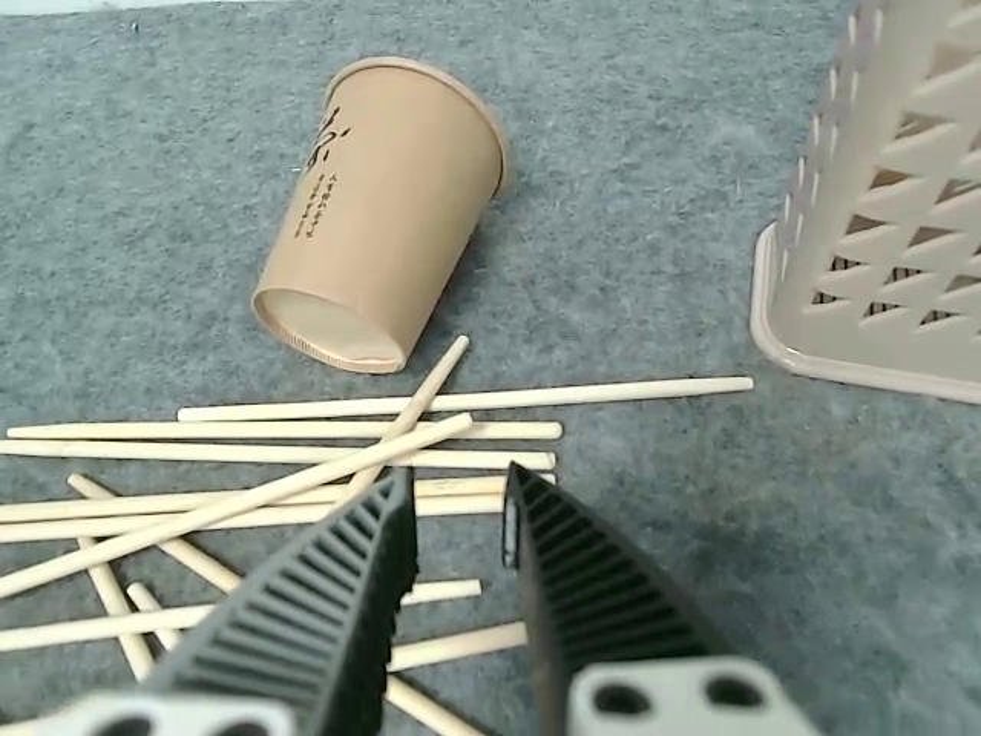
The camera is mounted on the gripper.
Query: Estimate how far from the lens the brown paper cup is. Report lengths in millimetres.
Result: 209
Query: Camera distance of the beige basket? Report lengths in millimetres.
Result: 178
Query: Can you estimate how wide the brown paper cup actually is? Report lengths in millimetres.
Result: 56
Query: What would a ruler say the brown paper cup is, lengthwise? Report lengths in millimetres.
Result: 99
